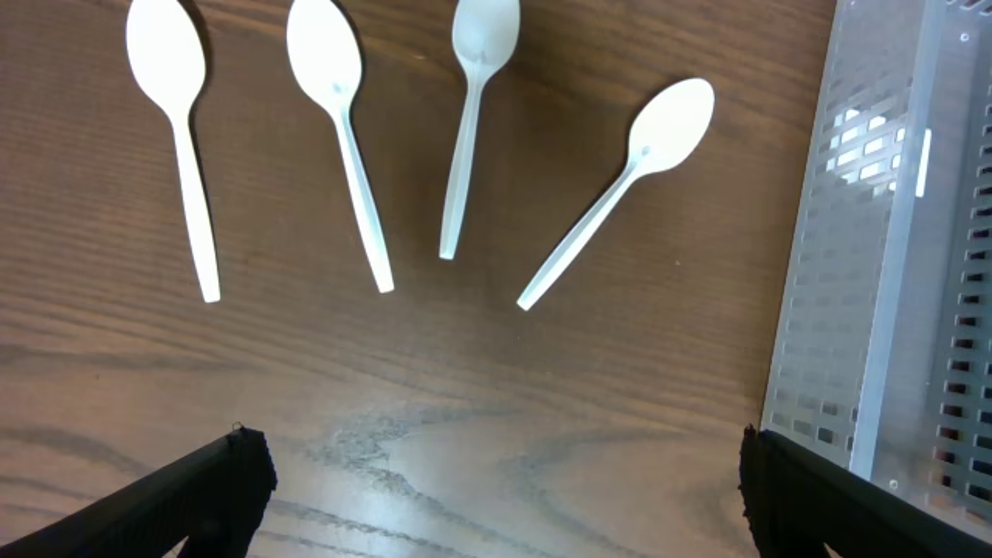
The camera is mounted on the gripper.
To find the white plastic utensil at (493, 47) in the image after spotting the spoon at (670, 126), should I look right or left? Answer: left
After an up-down flip of the picture, where would the spoon at (670, 126) sit relative to the white plastic utensil at (493, 47): right or left? Answer: right
